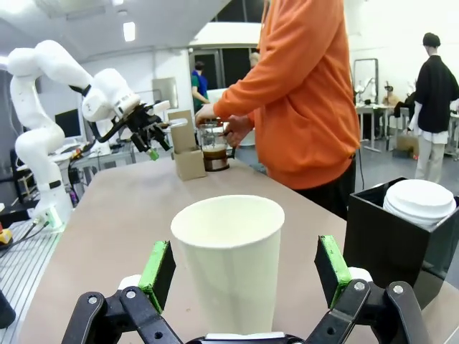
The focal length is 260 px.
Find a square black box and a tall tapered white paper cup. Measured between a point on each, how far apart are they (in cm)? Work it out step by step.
Square black box: pixel (387, 236), depth ≈ 22.0 cm
Tall tapered white paper cup: pixel (229, 251), depth ≈ 16.5 cm
Difference across the image ≈ 15.5 cm
Depth difference = 22.0 - 16.5 = 5.5 cm
Straight-line distance = sqrt(difference across the image^2 + depth difference^2) = sqrt(15.5^2 + 5.5^2) = 16.4 cm
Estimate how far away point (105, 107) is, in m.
0.750
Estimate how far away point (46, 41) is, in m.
0.670
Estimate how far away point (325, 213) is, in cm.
52.8
